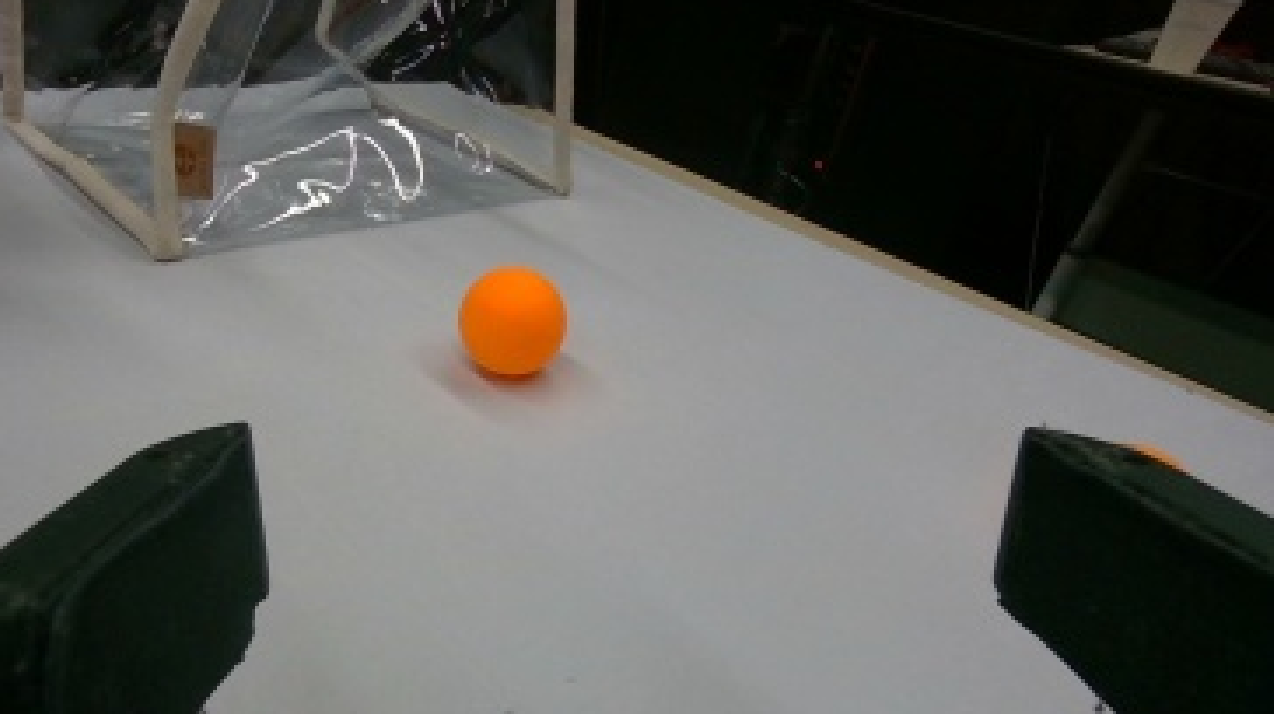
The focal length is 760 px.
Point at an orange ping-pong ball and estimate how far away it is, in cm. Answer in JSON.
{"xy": [512, 309], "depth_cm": 27.0}
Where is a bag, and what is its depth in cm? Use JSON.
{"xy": [362, 141], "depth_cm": 50.8}
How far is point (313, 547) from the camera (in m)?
0.207
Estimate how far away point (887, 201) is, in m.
1.769
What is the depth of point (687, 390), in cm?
30.7
